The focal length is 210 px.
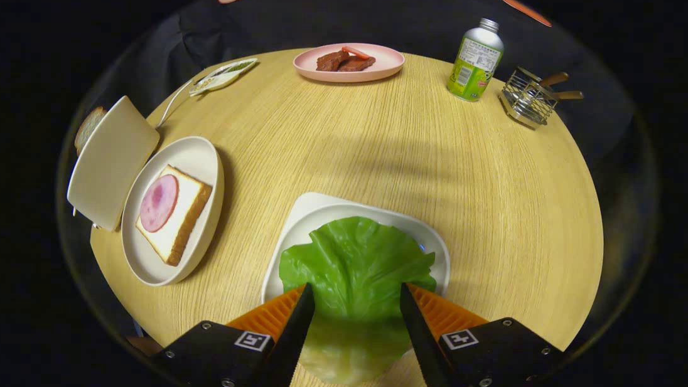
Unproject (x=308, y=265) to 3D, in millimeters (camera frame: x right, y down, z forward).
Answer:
(-27, 60, 141)

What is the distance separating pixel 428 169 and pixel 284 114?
20.1 centimetres

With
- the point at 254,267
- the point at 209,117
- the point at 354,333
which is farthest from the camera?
the point at 209,117

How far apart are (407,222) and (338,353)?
0.437 feet

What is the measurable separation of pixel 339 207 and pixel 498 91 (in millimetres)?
413

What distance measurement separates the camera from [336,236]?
149 millimetres

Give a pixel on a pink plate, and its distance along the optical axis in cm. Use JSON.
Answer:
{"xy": [383, 69], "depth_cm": 24.9}

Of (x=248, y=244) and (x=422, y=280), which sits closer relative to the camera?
(x=422, y=280)

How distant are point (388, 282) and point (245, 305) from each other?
0.137m

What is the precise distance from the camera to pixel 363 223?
0.500 ft

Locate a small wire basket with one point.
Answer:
(526,98)

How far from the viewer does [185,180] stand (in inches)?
7.44

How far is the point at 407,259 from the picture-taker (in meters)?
0.139

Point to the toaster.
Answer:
(110, 160)

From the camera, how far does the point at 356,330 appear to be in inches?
4.41

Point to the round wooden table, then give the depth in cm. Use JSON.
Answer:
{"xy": [452, 179], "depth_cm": 18.6}

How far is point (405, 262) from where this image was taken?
0.138m

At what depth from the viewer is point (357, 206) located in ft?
0.568

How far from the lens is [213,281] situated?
16.1cm

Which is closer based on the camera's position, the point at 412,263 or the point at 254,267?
the point at 412,263

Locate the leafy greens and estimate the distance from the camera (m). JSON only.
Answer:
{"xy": [355, 273], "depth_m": 0.133}

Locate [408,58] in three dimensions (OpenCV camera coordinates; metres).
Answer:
(0.132, -0.343, 0.337)

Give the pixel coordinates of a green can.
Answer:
(475, 60)
